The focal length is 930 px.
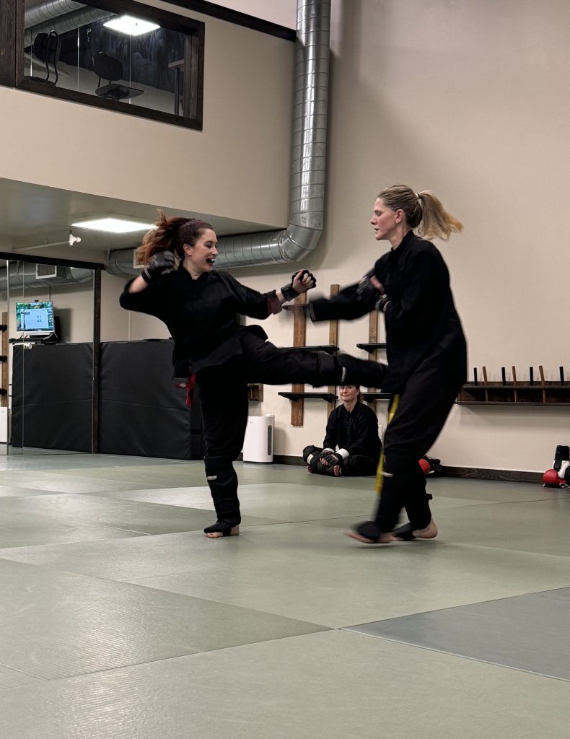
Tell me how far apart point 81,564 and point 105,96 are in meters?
6.20

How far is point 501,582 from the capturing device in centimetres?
357

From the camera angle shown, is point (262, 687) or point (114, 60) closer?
point (262, 687)

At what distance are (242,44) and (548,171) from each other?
363 cm

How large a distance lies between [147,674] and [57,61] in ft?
24.5

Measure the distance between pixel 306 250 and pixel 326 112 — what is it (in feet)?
5.06

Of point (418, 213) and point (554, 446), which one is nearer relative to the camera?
point (418, 213)

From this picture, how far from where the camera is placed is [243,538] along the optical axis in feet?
15.2

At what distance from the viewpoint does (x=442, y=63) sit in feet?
31.1

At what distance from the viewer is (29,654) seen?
7.89ft

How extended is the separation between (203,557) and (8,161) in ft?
17.6

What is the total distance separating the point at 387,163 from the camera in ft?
32.4

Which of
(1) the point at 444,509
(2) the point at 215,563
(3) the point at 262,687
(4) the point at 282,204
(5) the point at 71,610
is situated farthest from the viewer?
(4) the point at 282,204

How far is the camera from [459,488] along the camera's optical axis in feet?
26.1

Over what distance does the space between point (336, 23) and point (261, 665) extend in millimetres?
9375

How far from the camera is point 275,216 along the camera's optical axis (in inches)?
404

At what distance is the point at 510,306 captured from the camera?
29.0 ft

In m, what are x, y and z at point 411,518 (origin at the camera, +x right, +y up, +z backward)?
(0.63, -0.74, -4.62)

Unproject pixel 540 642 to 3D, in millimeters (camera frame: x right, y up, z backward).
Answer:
(726, -778, -2637)

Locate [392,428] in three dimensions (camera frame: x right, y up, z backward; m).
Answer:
(0.48, -0.26, -4.16)

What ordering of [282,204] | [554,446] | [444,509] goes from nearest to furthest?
[444,509] → [554,446] → [282,204]

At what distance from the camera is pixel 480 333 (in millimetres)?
9070

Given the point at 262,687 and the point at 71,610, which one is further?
the point at 71,610
